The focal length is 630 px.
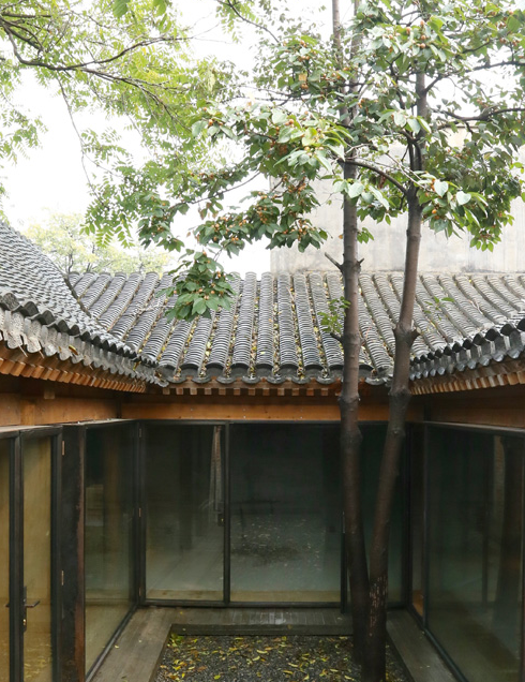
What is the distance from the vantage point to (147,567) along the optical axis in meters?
7.09

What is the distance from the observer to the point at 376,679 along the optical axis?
5193 mm

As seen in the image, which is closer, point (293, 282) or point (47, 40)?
point (47, 40)

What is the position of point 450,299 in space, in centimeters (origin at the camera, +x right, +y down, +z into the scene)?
(255, -53, 864)

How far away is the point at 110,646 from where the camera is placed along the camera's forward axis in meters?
5.81

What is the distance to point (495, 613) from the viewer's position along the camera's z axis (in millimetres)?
4448

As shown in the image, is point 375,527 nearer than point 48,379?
No

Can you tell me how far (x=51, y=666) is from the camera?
4.22 meters

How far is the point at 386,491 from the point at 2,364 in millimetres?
3669

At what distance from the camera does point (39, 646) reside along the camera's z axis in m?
4.03

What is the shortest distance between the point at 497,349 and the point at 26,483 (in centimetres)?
308

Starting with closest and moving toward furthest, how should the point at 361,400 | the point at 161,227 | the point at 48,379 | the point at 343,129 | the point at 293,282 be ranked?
the point at 48,379 → the point at 343,129 → the point at 161,227 → the point at 361,400 → the point at 293,282

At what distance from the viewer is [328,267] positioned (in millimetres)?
13906

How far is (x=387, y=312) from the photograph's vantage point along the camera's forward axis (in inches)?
335

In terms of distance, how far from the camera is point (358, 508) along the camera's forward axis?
574 centimetres

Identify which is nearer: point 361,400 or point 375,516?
point 375,516

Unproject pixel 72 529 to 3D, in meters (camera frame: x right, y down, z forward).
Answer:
(-1.54, 1.52, 4.90)

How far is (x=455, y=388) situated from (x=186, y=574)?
3.98m

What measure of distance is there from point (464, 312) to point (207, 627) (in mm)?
5132

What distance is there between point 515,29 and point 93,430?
15.6 ft

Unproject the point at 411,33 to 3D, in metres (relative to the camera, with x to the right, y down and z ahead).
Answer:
(1.07, -2.17, 4.80)

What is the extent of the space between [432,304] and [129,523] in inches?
194

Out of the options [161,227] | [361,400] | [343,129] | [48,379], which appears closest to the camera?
[48,379]
